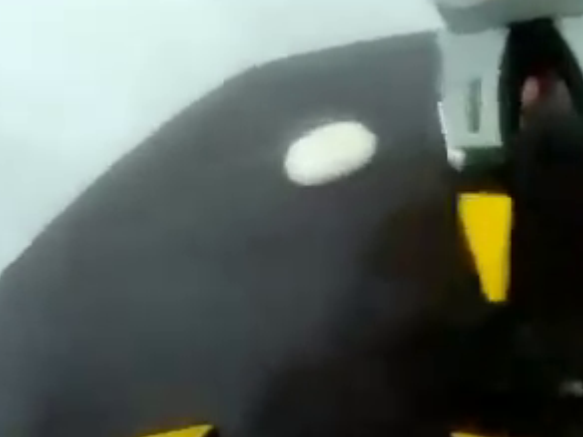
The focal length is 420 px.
Judging from the image, how far is the spot at pixel column 62, row 150 from the spot at pixel column 466, row 18 (cm)? Number only.
54.7
Tell me the distance from the viewpoint to the spot at pixel column 40, row 82. Answer in cm. Number only.
49.0
how far away is the spot at pixel column 390, row 90 from the spot at pixel column 126, row 392
Answer in cm. Number only.
34.2
